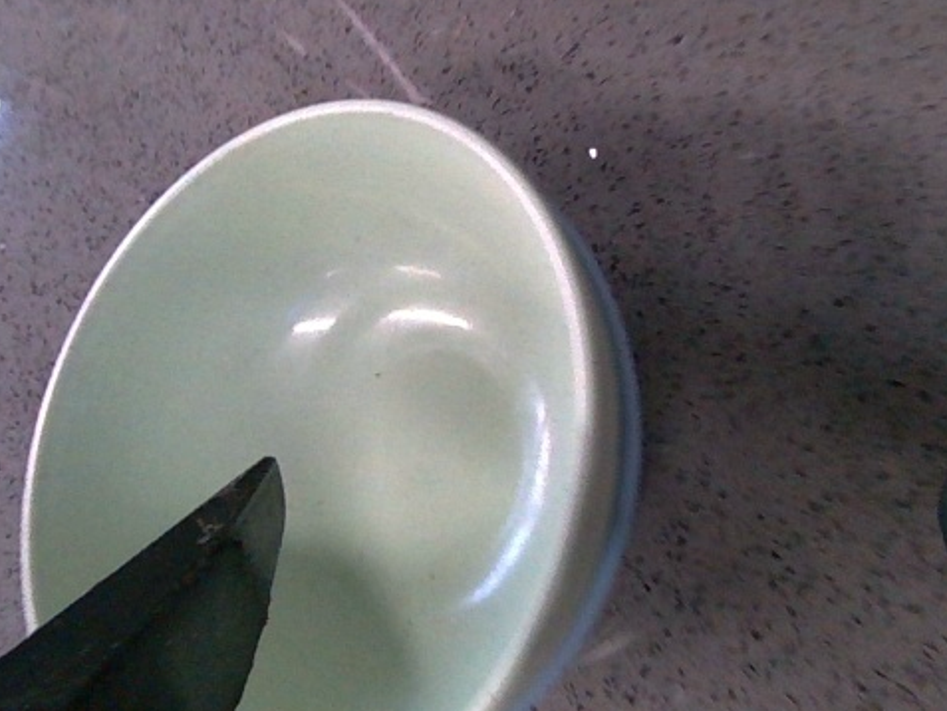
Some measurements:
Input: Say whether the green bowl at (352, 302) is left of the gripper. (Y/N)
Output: Y
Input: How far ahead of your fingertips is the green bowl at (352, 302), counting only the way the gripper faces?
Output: Approximately 4.6 in.
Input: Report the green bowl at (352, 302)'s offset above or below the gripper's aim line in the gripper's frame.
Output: Down by 1.6 in.
